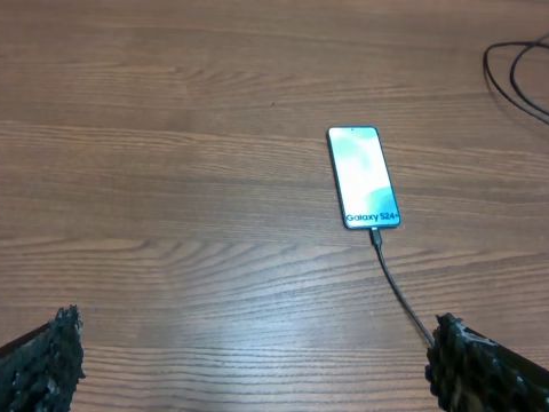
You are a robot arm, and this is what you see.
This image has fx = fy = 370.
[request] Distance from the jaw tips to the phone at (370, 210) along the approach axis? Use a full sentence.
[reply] To be level with the phone, the gripper must still advance 366 millimetres.
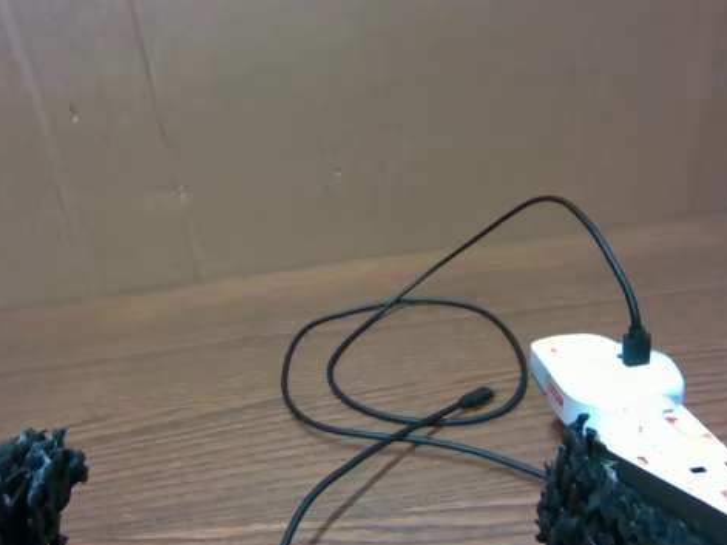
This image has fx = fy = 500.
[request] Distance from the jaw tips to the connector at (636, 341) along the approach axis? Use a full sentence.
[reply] To be level with the connector at (636, 341), the gripper must still advance 171 millimetres.
